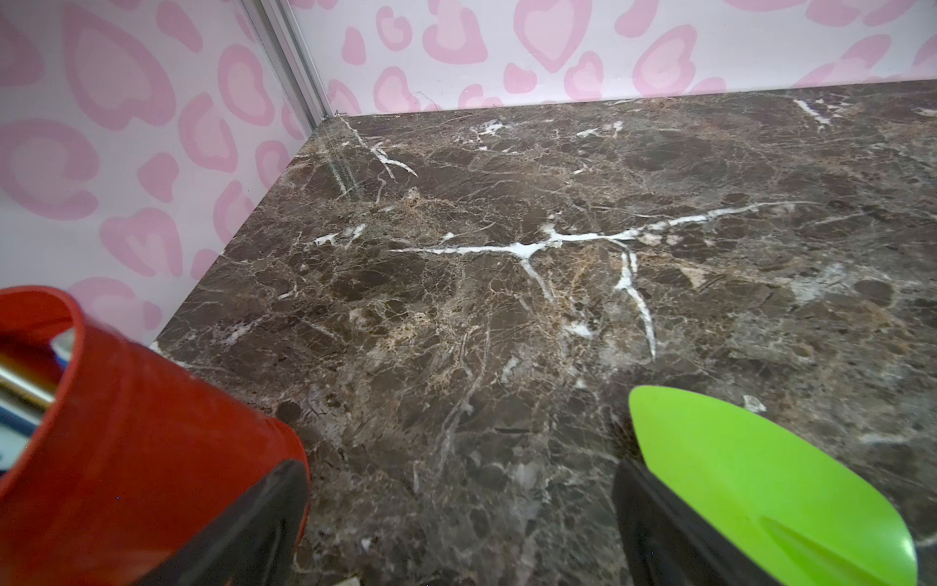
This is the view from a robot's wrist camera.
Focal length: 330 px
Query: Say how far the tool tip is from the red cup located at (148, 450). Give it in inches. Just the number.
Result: 3.6
